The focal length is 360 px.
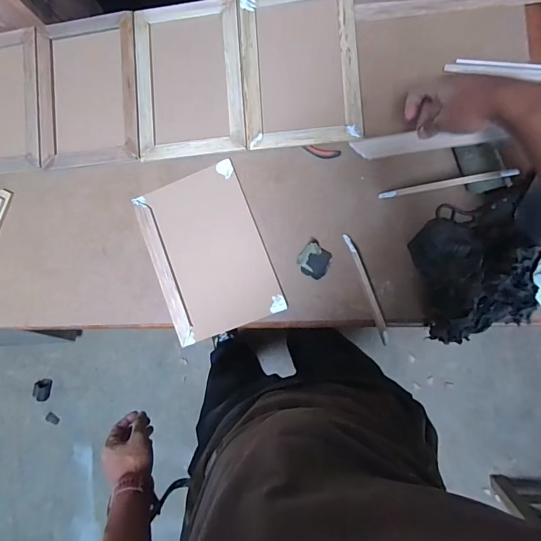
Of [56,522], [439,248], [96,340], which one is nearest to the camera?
[439,248]

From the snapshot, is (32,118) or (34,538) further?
(34,538)

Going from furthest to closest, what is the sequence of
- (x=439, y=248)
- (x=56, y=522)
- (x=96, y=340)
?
(x=56, y=522), (x=96, y=340), (x=439, y=248)

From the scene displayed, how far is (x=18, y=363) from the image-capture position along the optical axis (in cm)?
152.7

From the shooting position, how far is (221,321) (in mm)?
680

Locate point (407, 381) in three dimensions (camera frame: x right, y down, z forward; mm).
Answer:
(487, 381, 1411)

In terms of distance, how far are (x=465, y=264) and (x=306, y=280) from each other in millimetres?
255

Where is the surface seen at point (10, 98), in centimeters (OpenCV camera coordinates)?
(-53.4, -35.5, 65.2)

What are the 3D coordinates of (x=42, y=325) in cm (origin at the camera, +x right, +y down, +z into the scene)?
(-45.9, 10.5, 70.6)

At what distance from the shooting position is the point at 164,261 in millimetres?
667

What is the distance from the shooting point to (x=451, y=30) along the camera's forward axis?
2.001 feet

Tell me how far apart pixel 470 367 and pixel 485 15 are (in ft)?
3.734

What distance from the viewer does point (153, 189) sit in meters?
0.664

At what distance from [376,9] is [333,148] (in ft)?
0.877

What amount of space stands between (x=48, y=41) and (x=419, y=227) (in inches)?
31.82

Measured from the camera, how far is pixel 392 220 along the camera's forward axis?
63.6 centimetres

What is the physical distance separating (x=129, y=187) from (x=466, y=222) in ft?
1.999

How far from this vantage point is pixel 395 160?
0.630m

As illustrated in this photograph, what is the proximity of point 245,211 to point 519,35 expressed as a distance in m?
0.566

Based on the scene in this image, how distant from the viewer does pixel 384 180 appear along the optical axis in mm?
638

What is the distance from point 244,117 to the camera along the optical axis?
62.4 centimetres

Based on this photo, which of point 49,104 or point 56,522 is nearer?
point 49,104

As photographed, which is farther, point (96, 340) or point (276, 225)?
point (96, 340)
